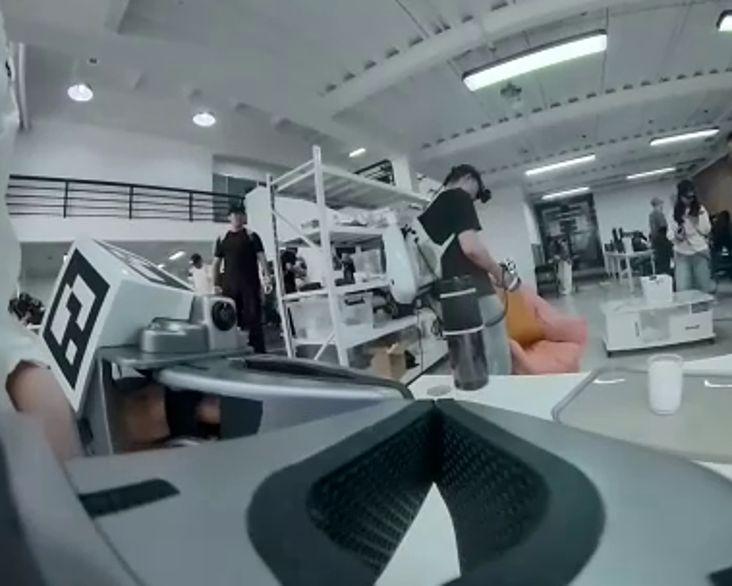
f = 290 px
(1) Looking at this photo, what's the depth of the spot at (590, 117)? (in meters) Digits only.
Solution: 2.898
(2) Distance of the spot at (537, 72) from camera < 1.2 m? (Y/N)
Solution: N
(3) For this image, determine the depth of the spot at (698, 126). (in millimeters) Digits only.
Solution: 2491
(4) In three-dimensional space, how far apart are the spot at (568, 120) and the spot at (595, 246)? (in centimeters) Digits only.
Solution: 226.1
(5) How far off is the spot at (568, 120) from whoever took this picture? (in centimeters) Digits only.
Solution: 287.4
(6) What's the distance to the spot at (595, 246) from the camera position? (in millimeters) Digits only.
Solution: 3915
